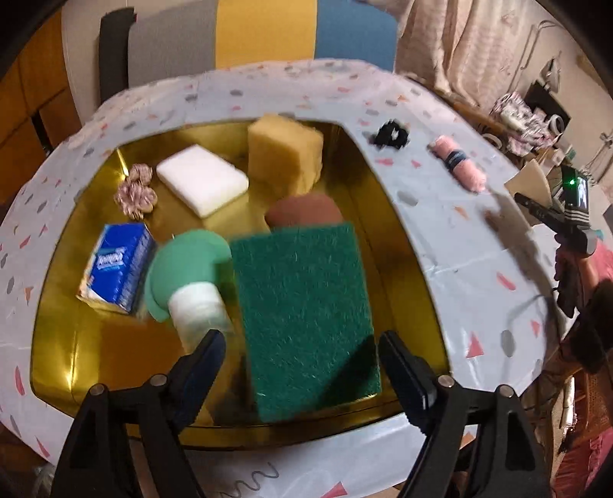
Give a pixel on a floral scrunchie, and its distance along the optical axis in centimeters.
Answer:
[136, 192], 18.9 centimeters

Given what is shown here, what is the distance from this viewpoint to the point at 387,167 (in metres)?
0.293

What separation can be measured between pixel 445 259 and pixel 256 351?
21.5 cm

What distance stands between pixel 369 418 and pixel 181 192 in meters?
0.222

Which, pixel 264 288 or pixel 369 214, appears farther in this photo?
pixel 369 214

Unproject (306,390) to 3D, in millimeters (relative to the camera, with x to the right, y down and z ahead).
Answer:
(2, 57, 99)

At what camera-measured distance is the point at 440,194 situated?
28.4 centimetres

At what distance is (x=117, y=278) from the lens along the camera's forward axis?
5.34 inches

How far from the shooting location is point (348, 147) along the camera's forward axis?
22.1 cm

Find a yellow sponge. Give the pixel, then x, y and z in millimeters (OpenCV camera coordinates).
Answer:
(284,153), at (-15, -100, 190)

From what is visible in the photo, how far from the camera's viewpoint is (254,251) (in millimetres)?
109

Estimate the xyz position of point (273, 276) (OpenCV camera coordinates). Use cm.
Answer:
(-1.3, 0.4, 10.7)

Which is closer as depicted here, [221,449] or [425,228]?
[221,449]

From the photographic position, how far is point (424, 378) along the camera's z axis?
0.231 feet

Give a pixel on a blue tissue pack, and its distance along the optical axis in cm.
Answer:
(119, 268), 13.9 cm

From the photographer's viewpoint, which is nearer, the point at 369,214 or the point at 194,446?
the point at 194,446

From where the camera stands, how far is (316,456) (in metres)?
0.118

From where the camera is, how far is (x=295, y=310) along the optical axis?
105 mm

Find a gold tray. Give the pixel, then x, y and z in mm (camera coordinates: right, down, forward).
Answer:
[387,245], at (66, -17, 172)

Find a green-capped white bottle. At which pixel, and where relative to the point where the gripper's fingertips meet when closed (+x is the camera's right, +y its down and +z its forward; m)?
(192, 284), offset (-0.066, -0.025, 0.001)

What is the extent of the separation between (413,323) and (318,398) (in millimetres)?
82

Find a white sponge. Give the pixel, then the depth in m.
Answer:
(203, 184), 0.192 m

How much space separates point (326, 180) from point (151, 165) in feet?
0.719
